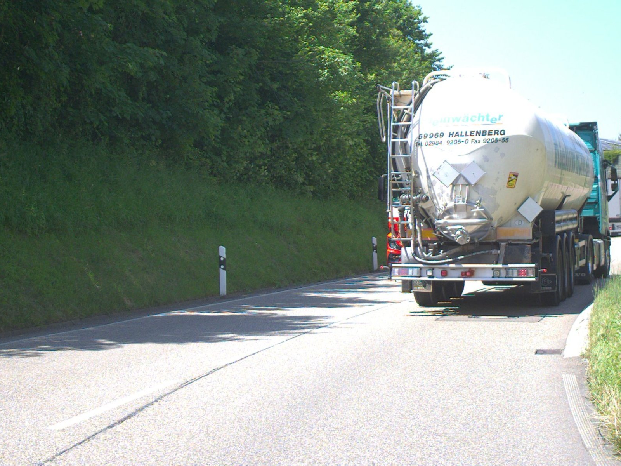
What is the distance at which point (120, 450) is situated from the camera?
8.85 m

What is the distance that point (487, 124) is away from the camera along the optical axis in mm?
20238

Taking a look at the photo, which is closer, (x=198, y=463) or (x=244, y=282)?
(x=198, y=463)

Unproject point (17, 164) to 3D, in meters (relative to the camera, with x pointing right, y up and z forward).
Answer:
(-5.67, 1.32, 25.74)

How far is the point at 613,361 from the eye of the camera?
12.1m

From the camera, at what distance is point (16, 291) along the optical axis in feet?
66.0

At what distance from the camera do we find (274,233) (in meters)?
36.0

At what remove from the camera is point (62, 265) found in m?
22.8

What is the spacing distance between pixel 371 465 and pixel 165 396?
11.6 ft

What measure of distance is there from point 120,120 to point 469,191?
49.1 feet

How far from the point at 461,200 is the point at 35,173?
386 inches

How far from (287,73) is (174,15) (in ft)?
32.3

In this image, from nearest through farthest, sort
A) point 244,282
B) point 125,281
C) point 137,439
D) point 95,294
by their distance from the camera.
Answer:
point 137,439 < point 95,294 < point 125,281 < point 244,282

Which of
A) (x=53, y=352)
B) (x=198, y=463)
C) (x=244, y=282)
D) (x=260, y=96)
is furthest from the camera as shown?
(x=260, y=96)

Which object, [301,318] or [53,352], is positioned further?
[301,318]

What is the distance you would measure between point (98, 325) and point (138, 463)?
11.9 metres

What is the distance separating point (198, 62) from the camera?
3510 cm

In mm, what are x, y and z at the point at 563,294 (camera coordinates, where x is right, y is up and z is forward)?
(4165, -1000, 21888)

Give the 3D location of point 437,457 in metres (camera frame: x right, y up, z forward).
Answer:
(0.83, -1.44, 8.62)

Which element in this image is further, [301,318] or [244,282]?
[244,282]

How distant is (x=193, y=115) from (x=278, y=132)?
270 inches

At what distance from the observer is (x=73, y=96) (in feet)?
99.2

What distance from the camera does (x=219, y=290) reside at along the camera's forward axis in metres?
28.1
